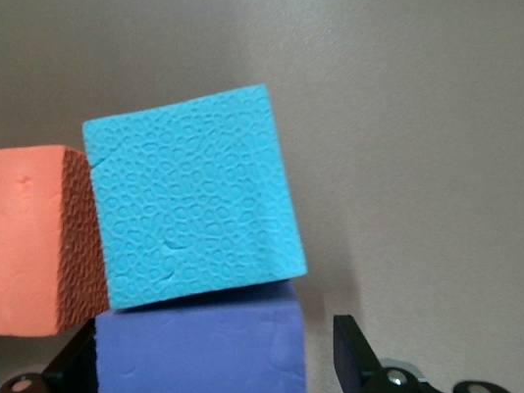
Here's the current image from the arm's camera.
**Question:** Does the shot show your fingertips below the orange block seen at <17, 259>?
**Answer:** yes

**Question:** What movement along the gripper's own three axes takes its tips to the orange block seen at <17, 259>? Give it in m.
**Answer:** left by 0.060, up by 0.042 and back by 0.043

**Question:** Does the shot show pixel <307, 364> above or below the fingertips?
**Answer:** below

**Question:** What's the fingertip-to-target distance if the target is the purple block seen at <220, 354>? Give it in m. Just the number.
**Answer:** 0.056

